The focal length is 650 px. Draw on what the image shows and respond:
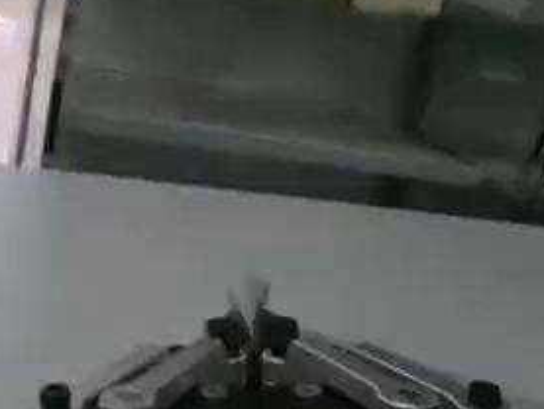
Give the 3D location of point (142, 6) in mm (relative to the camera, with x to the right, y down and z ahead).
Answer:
(-289, -438, 1395)

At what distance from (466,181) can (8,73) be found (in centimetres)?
109.5

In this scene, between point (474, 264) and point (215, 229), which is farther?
point (474, 264)

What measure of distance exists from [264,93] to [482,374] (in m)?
1.257

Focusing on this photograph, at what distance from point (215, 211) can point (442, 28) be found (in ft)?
4.119

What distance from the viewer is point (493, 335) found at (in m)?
0.449

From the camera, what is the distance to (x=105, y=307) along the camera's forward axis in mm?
345

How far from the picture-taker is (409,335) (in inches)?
16.31

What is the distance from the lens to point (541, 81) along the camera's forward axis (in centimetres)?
133.9

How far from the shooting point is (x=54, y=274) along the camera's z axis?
1.198 ft

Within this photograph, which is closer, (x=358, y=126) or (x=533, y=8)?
(x=533, y=8)

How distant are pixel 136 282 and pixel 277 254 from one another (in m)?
0.131

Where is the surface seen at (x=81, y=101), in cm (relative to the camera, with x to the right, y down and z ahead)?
(-33.7, -18.2, 110.8)

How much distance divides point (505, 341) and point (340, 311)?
0.113 m

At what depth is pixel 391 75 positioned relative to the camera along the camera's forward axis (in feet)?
5.570

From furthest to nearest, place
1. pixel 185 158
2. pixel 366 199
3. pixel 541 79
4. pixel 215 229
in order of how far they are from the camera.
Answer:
pixel 366 199 → pixel 185 158 → pixel 541 79 → pixel 215 229

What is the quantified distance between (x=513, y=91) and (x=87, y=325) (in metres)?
1.271

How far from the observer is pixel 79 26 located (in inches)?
53.53

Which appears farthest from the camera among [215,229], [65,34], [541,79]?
[541,79]

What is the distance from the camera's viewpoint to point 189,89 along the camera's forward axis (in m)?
1.424

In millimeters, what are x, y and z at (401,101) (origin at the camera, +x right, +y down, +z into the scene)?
(332, -271, 1716)

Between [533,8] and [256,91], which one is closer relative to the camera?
[533,8]

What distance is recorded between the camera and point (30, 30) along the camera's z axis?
1.497 metres
